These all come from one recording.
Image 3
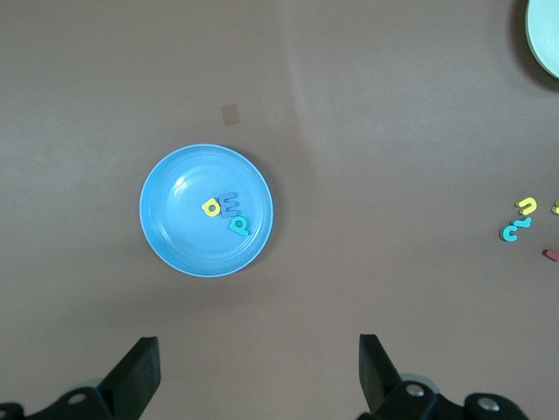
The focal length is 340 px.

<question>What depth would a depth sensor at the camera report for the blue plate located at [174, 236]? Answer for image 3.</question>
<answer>52.3 centimetres</answer>
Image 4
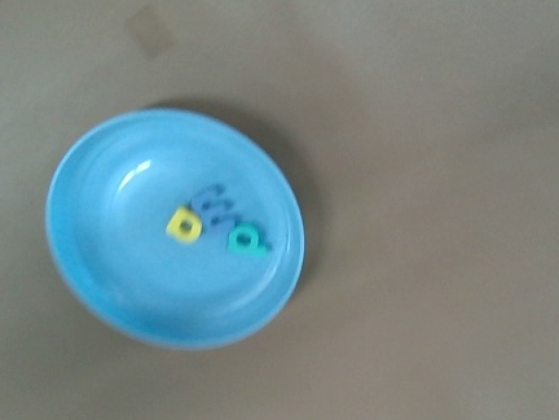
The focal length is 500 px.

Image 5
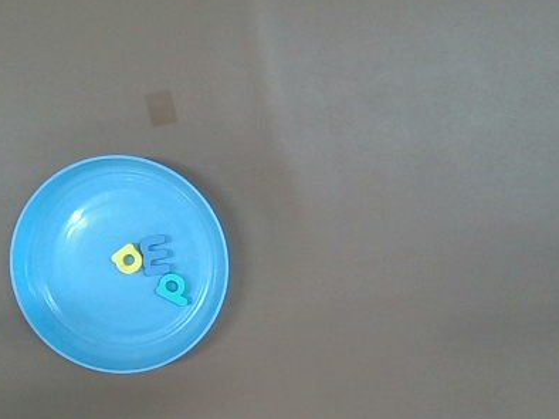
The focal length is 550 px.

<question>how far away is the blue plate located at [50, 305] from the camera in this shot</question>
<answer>49.4 centimetres</answer>
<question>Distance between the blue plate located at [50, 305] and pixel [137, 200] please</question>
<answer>12.7 centimetres</answer>
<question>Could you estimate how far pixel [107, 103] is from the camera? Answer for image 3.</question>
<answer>50.2 centimetres</answer>
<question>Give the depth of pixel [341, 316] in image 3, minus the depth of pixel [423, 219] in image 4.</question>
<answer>14.8 centimetres</answer>
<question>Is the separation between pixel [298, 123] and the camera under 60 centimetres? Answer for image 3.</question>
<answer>yes</answer>
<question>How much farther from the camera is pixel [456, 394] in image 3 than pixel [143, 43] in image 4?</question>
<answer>19.8 centimetres</answer>
